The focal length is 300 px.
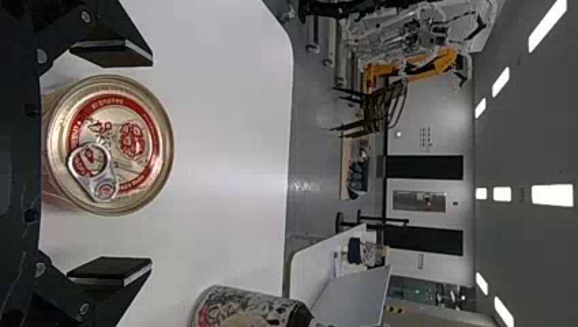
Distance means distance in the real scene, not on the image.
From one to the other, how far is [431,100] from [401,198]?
325.2 cm

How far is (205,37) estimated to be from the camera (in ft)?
0.925

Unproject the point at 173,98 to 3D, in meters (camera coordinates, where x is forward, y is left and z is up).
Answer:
(0.245, 0.096, 0.053)

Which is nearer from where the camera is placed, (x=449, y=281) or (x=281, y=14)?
(x=281, y=14)

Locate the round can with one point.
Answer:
(109, 145)

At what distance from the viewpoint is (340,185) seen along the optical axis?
4.498 metres

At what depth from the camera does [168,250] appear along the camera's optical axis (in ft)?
0.786

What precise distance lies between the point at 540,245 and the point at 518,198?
1163 millimetres

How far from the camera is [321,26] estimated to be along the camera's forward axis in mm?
3342

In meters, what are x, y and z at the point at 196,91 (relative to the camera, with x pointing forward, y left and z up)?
(0.271, 0.085, 0.065)

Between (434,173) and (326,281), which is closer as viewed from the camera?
(326,281)

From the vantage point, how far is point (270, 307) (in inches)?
9.68

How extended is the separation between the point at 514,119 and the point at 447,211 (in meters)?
4.152

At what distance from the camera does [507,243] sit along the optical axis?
577.6cm

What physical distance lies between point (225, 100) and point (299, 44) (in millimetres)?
2884

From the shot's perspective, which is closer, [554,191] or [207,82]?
[207,82]

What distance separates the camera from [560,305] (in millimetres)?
3766

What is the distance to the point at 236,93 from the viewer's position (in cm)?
33.3
